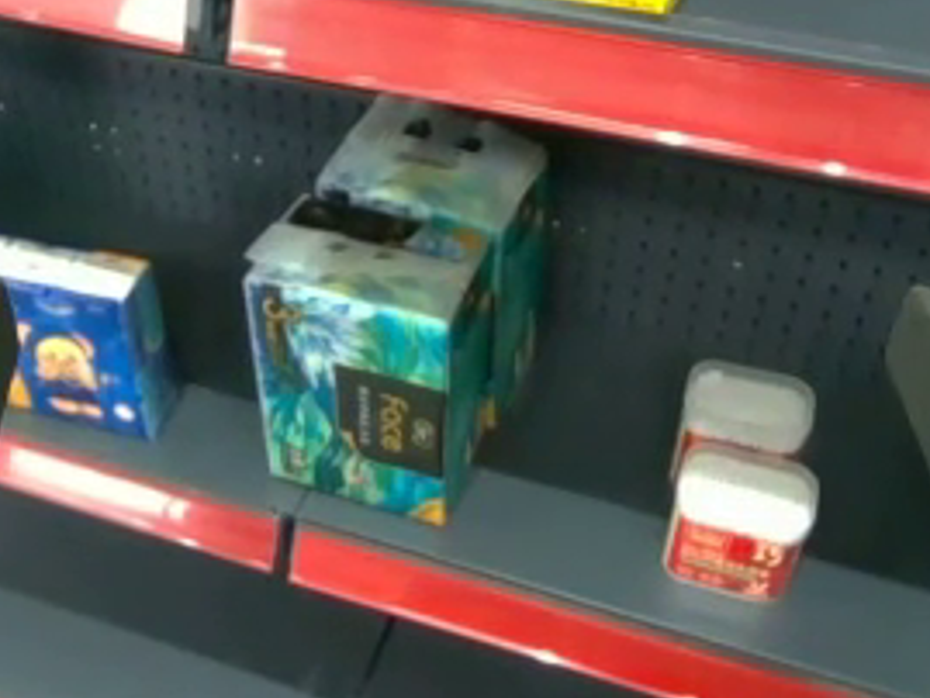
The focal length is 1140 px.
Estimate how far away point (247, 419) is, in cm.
81.8
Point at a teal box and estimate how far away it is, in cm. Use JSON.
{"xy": [364, 281], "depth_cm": 65.3}
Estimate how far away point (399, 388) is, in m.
0.68
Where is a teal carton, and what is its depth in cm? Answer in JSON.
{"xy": [426, 164], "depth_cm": 73.7}
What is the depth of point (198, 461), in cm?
78.9
